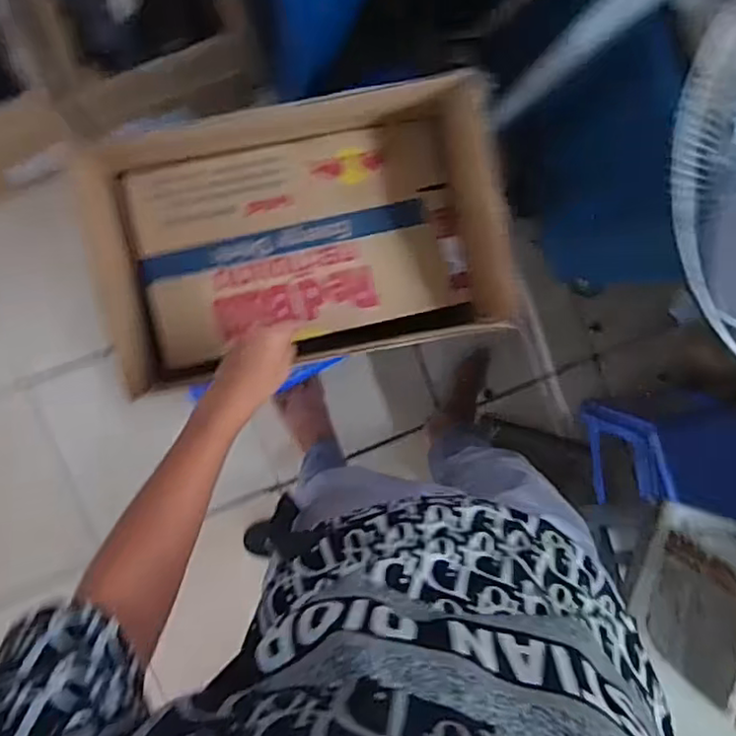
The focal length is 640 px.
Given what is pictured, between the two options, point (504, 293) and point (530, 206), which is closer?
point (504, 293)

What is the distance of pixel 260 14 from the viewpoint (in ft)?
3.682

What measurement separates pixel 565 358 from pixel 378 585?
4.071 feet

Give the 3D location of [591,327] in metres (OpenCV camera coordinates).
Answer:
(0.523, -0.096, 1.498)

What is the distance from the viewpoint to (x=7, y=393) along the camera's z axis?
153.1 centimetres

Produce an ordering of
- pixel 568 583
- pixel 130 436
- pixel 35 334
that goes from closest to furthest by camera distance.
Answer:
pixel 568 583, pixel 130 436, pixel 35 334

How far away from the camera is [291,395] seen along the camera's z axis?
1360mm

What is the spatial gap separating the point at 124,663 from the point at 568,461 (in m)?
1.245

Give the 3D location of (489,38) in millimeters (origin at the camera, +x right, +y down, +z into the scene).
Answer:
(144, -388, 755)

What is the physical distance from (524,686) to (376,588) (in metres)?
0.105

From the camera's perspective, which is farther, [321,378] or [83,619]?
[321,378]

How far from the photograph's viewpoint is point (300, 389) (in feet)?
4.458

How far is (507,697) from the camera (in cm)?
28.3

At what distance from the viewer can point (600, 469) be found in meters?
1.442

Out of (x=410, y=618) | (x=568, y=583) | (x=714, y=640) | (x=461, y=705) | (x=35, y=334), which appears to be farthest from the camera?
(x=35, y=334)

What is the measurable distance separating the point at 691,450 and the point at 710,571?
83.8cm

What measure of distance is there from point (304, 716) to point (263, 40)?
1.160 meters

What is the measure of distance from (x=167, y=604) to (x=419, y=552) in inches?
8.63

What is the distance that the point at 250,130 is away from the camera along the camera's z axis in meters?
0.799

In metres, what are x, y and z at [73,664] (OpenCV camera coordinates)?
(-0.136, 0.136, 0.295)

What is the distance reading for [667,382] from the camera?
4.759 ft

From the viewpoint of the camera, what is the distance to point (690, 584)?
0.722m

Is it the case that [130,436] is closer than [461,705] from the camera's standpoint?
No
